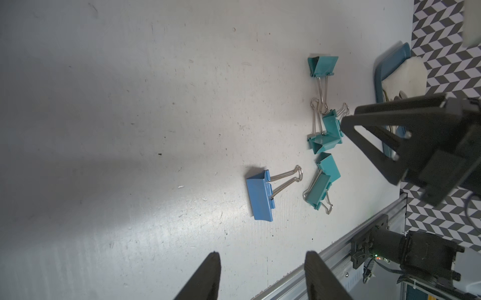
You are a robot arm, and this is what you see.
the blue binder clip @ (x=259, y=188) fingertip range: 0.104 m
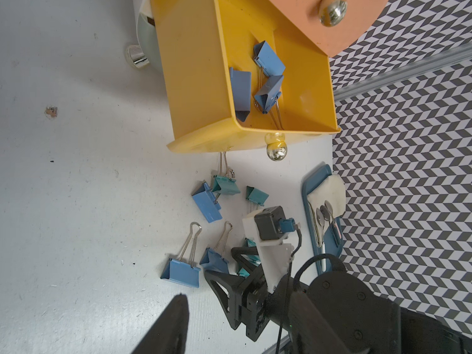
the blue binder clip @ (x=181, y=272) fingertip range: 0.214 m
